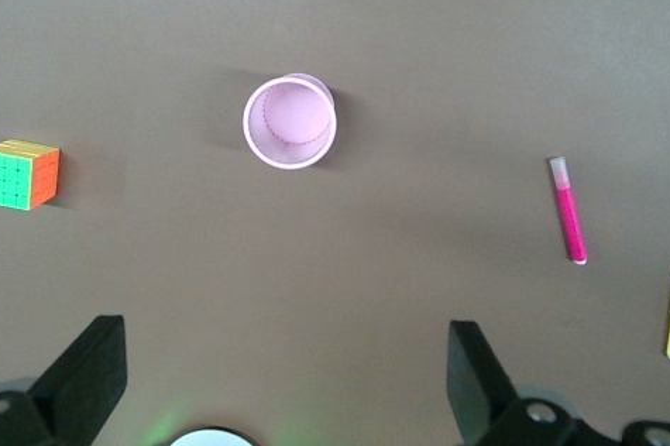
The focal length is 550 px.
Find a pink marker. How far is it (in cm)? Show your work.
Location: (560, 170)
Edge pixels: (556, 157), (580, 264)
Size in the image = √((580 - 556)² + (264 - 157)²) = 110 px
True size ≈ 13.1 cm
Distance from the camera = focal length · true size / size in the image = 550 · 13.1 / 110 = 65.5 cm
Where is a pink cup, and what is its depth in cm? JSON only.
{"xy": [291, 112], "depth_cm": 61.6}
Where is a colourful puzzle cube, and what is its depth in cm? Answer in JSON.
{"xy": [17, 170], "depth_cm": 59.4}
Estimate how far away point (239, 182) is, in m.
0.643
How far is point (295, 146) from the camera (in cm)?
61.2
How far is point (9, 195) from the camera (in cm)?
60.0
